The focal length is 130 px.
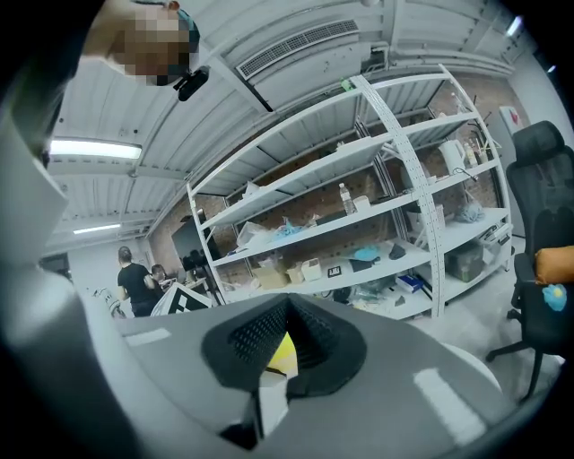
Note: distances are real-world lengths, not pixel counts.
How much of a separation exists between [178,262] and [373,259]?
13.191 ft

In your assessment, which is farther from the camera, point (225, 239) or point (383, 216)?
point (225, 239)

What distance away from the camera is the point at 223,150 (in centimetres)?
174.2

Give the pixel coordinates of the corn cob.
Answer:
(282, 357)

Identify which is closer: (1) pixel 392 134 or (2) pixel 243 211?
(1) pixel 392 134

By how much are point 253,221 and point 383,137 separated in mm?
1664

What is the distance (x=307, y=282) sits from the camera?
3.451 ft

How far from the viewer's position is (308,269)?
1040mm

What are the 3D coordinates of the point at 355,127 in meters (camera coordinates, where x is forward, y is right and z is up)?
(1.151, 0.693, 1.039)

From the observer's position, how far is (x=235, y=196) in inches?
73.37

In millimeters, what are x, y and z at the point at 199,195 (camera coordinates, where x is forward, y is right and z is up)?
(2188, -1637, 569)

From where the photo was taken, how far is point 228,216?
4.101ft

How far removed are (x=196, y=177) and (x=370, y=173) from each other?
2.67 m

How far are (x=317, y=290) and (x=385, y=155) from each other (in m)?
1.38

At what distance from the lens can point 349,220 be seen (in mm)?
816

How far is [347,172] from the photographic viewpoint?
1.29m

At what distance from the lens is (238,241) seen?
1.21 metres

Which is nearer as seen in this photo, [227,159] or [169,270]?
[227,159]
